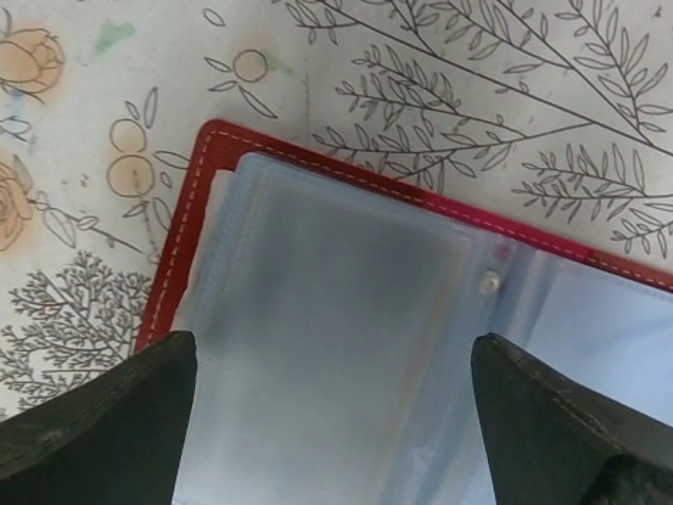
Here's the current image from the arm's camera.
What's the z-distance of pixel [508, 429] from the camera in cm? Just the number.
11.8

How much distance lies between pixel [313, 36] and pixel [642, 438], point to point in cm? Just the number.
11.6

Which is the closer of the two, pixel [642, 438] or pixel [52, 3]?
pixel [642, 438]

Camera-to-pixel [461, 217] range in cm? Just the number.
15.6

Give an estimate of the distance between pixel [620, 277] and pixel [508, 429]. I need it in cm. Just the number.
6.1

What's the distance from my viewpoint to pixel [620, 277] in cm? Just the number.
15.6

